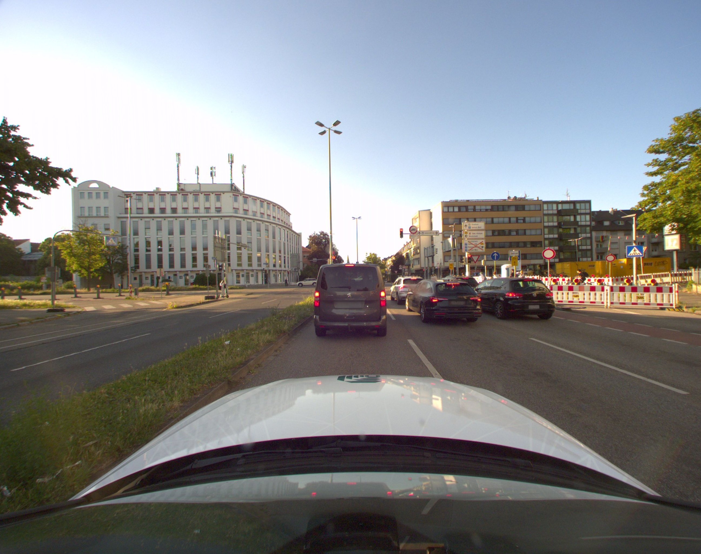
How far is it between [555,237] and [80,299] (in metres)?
83.7

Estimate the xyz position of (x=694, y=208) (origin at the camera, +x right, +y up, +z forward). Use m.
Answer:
(17.61, 3.43, 13.64)

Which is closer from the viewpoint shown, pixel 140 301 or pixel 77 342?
pixel 77 342

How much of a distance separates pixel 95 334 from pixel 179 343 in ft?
14.1

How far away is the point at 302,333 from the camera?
723 centimetres

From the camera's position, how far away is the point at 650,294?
13828mm

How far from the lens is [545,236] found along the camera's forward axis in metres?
60.7

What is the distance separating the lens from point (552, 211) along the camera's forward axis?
60.8m

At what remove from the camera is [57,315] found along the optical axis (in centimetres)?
1460

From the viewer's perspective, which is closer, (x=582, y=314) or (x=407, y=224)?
(x=582, y=314)

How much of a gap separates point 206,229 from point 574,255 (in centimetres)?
8470

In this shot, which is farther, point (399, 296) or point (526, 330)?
point (399, 296)

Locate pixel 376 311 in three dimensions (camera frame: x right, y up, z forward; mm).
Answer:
(510, -854, 6364)

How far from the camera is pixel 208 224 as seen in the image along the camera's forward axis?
5790 centimetres

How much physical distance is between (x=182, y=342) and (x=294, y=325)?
280cm

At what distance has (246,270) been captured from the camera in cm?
6160

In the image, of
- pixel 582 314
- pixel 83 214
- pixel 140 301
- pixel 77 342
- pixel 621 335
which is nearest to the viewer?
pixel 621 335

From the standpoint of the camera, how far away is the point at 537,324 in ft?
26.5

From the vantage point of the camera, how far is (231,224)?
5834 cm

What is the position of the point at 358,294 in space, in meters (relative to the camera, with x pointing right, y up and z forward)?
(0.07, -0.46, 6.37)

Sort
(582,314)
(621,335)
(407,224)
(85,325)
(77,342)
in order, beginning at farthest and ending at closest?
1. (407,224)
2. (85,325)
3. (582,314)
4. (77,342)
5. (621,335)

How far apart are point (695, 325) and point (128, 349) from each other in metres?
15.3

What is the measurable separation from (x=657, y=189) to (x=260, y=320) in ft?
79.6
